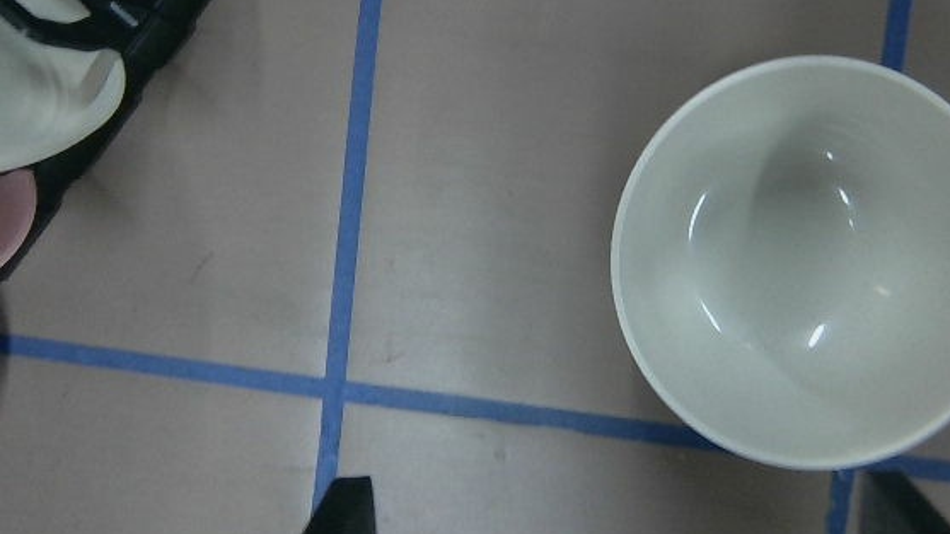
You're looking through the wrist camera. How would you move to aim straight at the bowl seen at (816, 249)? Use centimetres. Answer in a sentence. The offset is 10.7 cm to the right and 1.5 cm up.
Depth to the bowl seen at (816, 249), please. Use centimetres. Answer in a sentence. I'd estimate 36.1 cm.
